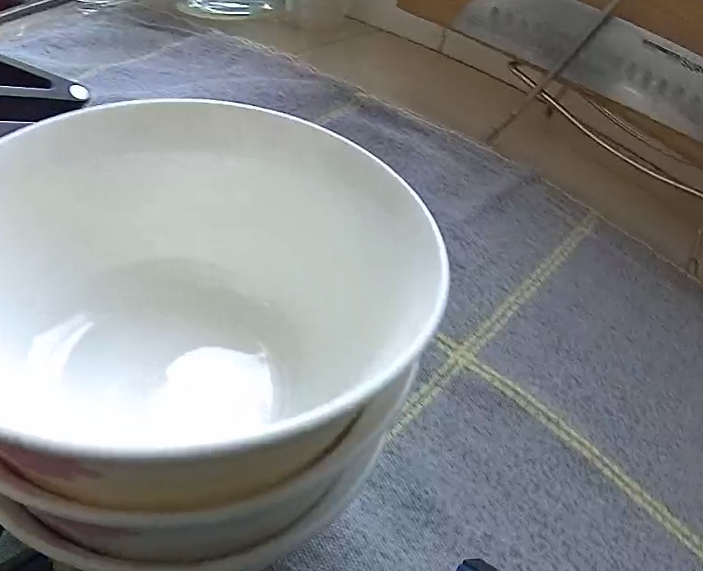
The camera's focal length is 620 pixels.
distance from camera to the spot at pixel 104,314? 14.7 centimetres
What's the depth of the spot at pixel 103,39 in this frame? 41.9 centimetres
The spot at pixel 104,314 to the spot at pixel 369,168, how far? 7.4 centimetres
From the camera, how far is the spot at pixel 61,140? 14.2 centimetres
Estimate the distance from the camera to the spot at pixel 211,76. 37.7 centimetres
